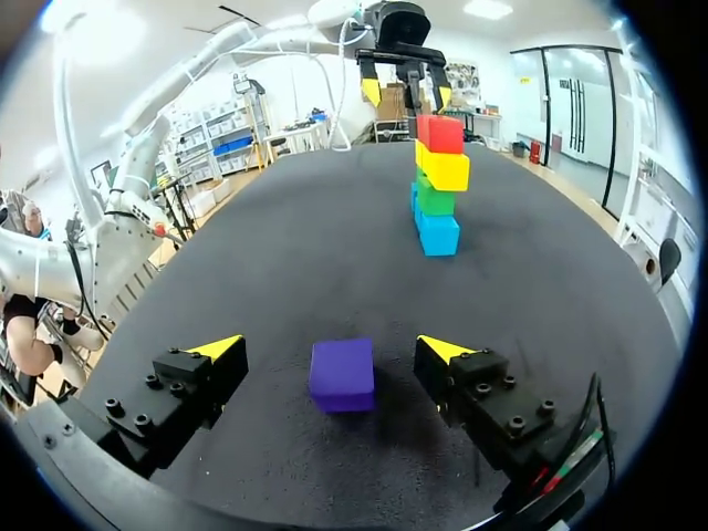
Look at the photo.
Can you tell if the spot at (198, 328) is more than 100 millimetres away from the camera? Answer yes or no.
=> Yes.
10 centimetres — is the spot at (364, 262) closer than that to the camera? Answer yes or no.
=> No.
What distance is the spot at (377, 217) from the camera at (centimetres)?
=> 27.3 centimetres.
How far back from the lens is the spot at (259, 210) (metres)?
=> 0.352 metres.
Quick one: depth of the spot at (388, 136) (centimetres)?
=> 336.5 centimetres.
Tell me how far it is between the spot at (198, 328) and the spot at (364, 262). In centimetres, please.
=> 15.8 centimetres.
